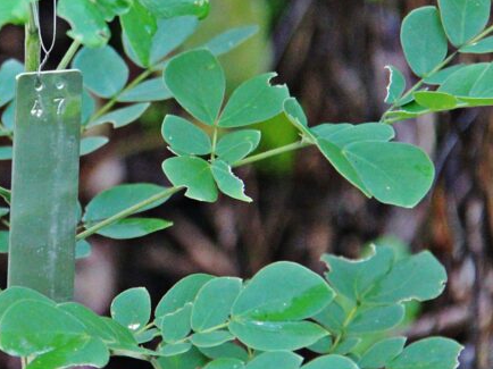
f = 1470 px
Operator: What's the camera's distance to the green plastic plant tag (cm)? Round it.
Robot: 55 cm
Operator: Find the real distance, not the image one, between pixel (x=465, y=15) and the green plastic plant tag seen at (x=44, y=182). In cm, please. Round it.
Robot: 20 cm
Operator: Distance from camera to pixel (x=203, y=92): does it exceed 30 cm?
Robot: yes
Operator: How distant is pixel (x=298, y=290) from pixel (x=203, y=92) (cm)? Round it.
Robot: 10 cm
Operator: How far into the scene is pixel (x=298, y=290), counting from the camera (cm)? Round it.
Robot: 56 cm
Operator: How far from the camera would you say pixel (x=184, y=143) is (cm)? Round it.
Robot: 59 cm
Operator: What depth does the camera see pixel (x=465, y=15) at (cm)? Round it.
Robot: 62 cm
